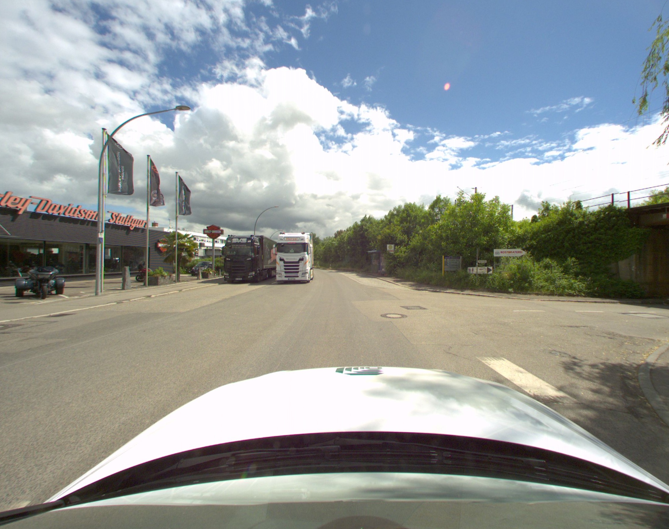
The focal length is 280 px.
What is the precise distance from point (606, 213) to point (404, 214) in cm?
1799

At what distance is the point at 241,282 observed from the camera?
24.5 metres

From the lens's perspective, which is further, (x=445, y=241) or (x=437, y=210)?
(x=437, y=210)

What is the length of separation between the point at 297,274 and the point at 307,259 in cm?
135

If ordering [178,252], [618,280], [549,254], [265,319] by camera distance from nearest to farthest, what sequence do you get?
1. [265,319]
2. [618,280]
3. [549,254]
4. [178,252]

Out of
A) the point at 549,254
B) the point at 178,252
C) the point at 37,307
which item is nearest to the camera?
the point at 37,307

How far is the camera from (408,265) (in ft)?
90.0

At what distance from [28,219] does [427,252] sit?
2754cm

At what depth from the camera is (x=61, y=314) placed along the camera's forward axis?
375 inches

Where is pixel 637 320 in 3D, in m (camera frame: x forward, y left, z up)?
(9.00, -10.37, -1.88)

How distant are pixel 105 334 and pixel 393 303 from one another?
8364 millimetres

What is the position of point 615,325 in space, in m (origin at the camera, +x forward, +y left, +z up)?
(7.84, -8.30, -1.77)

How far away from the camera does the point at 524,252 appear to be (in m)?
16.8

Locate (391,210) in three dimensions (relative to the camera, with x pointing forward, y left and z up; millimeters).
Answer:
(36692, -7620, 6975)

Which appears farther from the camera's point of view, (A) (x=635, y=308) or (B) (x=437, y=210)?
(B) (x=437, y=210)

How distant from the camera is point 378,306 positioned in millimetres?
9990

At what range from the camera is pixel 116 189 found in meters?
15.5

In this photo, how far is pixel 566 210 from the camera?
62.9 feet

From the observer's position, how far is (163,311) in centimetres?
991

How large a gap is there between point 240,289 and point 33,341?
450 inches

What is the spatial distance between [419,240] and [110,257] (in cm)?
3186

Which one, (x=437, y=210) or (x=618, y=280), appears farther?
(x=437, y=210)

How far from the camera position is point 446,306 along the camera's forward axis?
10.3 m
